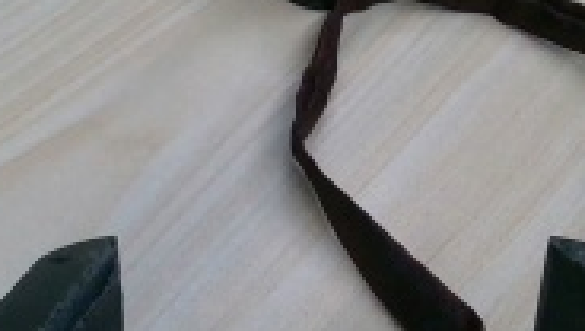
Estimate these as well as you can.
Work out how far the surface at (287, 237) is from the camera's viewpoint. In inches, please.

around 6.7 inches

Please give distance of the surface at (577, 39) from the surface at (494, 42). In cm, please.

around 2.3 centimeters

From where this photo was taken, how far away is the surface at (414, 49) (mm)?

around 211 millimeters

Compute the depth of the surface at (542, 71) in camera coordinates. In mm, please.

around 210 millimeters

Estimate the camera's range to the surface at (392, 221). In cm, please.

around 17.6 centimeters

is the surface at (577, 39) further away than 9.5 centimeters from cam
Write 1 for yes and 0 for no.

1

